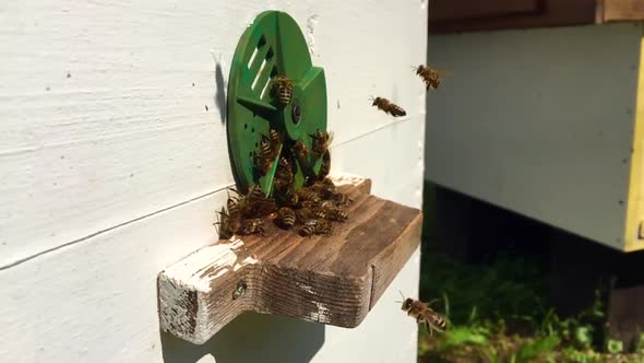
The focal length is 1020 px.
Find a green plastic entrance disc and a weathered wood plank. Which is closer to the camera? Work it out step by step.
Green plastic entrance disc: pixel (264, 98), depth ≈ 64.4 cm
Weathered wood plank: pixel (291, 270), depth ≈ 58.4 cm
Depths: 58.4 < 64.4
Answer: weathered wood plank
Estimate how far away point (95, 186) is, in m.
0.516
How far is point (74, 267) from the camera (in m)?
0.509
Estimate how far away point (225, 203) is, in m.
0.626
